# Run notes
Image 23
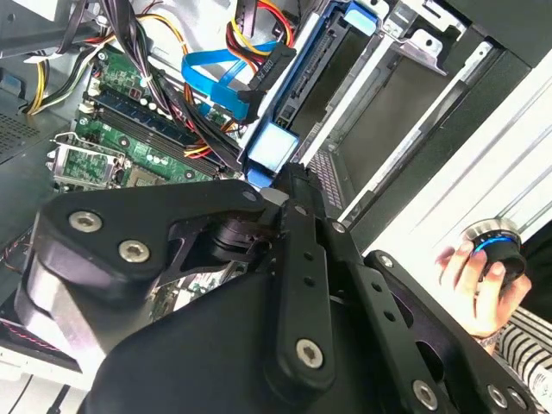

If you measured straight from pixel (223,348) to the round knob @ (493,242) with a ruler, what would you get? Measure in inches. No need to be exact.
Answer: approximately 17 in
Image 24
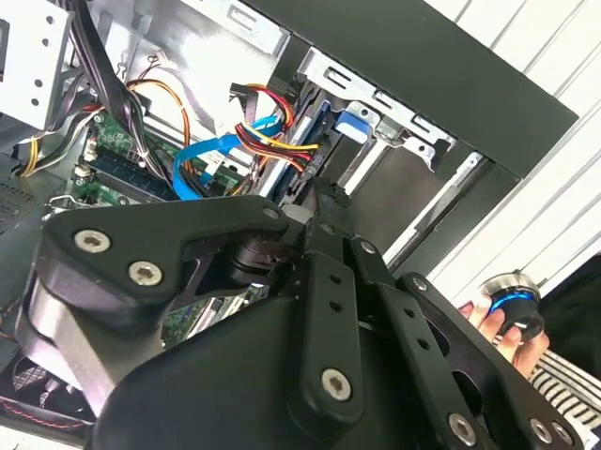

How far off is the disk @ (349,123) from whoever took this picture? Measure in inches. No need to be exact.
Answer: approximately 7 in
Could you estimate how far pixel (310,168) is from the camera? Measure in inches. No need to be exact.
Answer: approximately 8 in
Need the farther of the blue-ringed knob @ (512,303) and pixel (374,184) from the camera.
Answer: the blue-ringed knob @ (512,303)
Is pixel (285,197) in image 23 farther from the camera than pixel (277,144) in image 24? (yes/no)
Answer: no
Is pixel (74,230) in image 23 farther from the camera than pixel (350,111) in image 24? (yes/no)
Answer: no
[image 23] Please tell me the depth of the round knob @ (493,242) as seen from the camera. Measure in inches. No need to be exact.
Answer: approximately 16 in
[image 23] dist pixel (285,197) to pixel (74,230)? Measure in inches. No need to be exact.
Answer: approximately 3 in
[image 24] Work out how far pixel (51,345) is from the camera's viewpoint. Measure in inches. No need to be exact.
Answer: approximately 3 in
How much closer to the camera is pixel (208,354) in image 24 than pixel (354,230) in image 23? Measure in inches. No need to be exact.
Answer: 6 in
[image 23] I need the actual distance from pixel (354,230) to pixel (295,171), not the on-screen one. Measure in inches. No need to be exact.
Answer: approximately 3 in
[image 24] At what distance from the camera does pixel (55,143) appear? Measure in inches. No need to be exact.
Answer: approximately 14 in
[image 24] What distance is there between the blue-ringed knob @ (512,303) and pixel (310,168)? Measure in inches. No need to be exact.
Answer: approximately 13 in
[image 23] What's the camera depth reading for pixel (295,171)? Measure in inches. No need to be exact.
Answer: approximately 6 in
